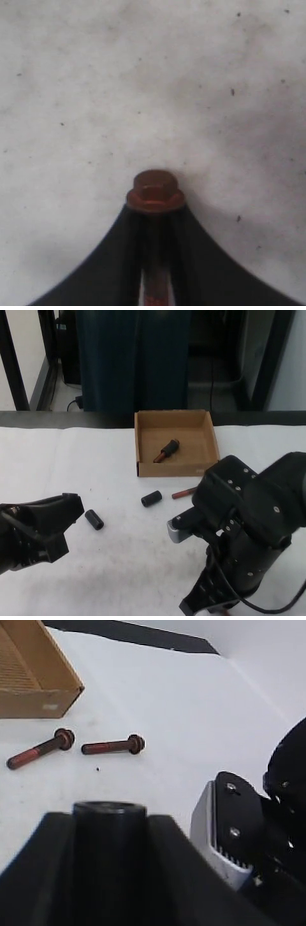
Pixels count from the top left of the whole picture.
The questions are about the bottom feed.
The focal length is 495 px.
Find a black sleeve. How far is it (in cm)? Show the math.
Location: (107, 902)
Opposite edges: (73, 883), (144, 885)
Size in the image = √((144 − 73)² + (885 − 883)²) = 71 px
Physical size ≈ 1.6 cm
Depth = focal length × physical size / size in the image = 495 × 1.6 / 71 = 11.2 cm
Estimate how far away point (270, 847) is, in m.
0.251
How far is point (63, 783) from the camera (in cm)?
41.1
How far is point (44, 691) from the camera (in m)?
0.428
